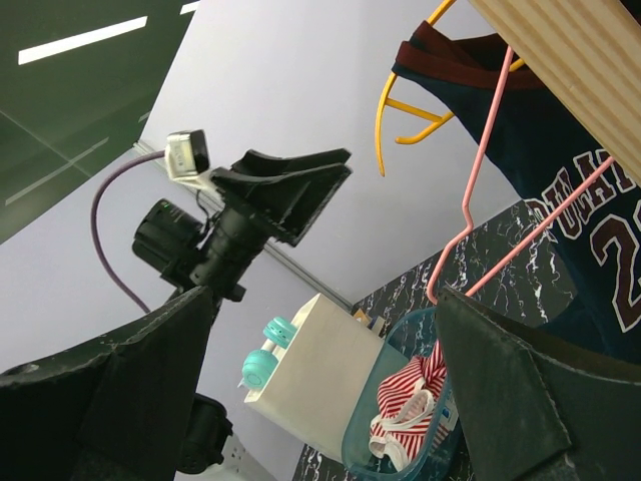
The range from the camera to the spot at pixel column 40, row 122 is 237.7 centimeters.
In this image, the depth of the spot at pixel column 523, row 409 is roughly 8.3 centimeters.
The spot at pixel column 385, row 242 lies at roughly 123.9 centimeters from the camera.
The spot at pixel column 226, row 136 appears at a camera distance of 116.9 centimeters.
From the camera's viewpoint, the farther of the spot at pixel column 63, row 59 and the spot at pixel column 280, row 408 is the spot at pixel column 63, row 59.
